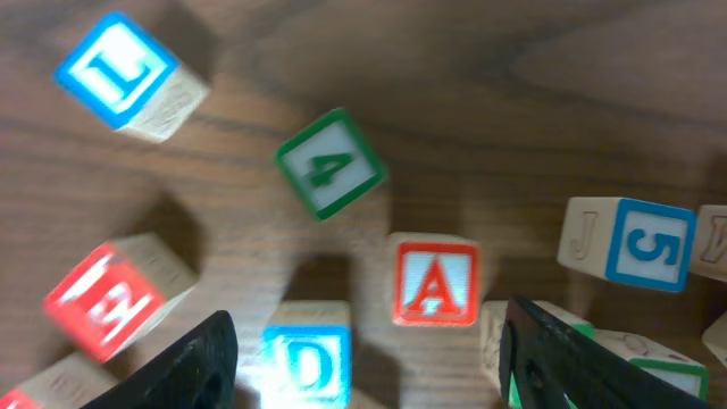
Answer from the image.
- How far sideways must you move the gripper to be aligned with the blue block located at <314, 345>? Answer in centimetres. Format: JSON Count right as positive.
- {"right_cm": -1.6}
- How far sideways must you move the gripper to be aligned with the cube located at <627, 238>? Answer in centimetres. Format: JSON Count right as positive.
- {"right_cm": 9.6}
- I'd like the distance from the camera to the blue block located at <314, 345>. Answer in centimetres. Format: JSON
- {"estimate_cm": 12.9}
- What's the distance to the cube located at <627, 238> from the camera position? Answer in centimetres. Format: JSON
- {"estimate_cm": 13.2}
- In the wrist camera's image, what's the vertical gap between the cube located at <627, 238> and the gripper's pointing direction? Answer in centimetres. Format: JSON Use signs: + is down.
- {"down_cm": -0.5}
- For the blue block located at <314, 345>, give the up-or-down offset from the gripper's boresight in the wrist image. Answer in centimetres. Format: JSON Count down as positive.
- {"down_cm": 2.8}
